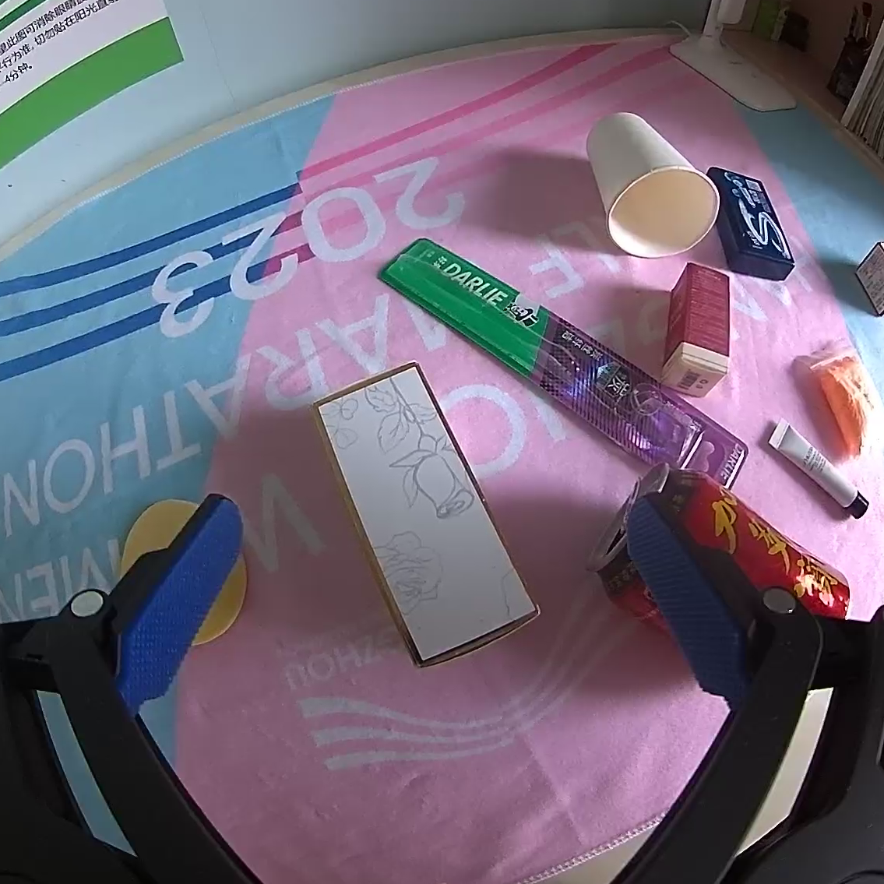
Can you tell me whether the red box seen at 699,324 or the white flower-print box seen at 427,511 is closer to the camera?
Pretty sure it's the white flower-print box.
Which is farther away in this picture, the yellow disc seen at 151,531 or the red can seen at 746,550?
The yellow disc, it's more distant.
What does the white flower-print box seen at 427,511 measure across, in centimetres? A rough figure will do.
5 centimetres
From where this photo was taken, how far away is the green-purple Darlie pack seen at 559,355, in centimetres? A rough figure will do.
Roughly 25 centimetres from the viewpoint.
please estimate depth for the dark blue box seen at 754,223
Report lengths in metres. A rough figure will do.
It's 0.27 metres away.
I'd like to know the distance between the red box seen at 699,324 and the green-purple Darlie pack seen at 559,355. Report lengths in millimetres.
~78 millimetres
